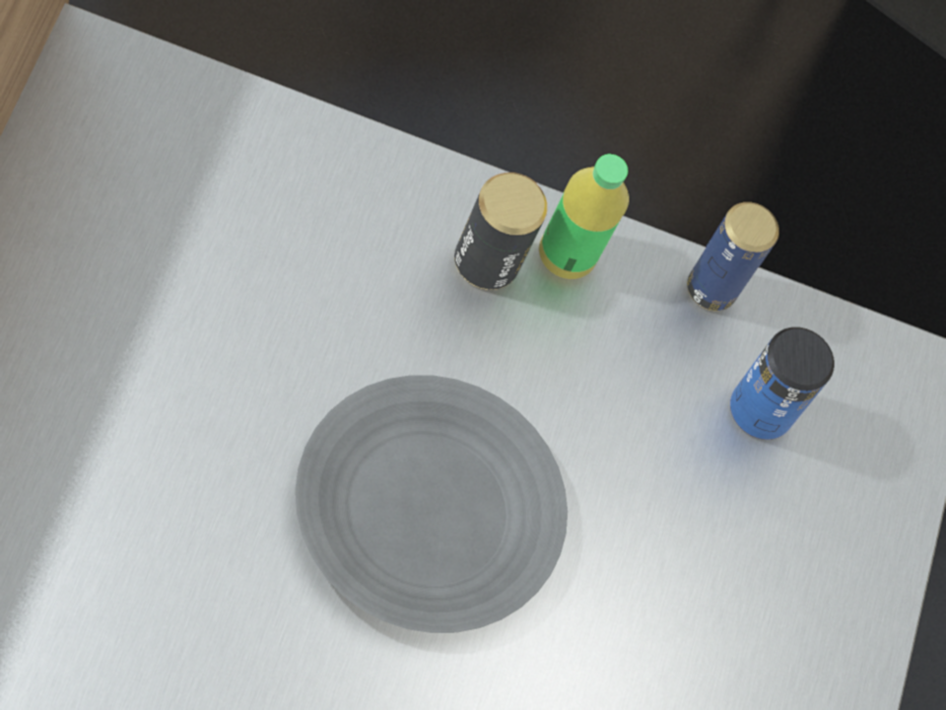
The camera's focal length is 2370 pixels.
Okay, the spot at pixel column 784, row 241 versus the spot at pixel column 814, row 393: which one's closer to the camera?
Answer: The spot at pixel column 814, row 393
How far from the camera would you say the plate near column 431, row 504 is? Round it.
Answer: Approx. 2.2 meters
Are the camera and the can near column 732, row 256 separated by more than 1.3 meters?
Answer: Yes
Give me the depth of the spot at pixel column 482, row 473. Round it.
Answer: Approx. 2.2 meters
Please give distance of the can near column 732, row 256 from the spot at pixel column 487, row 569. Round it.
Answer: Approx. 0.4 meters
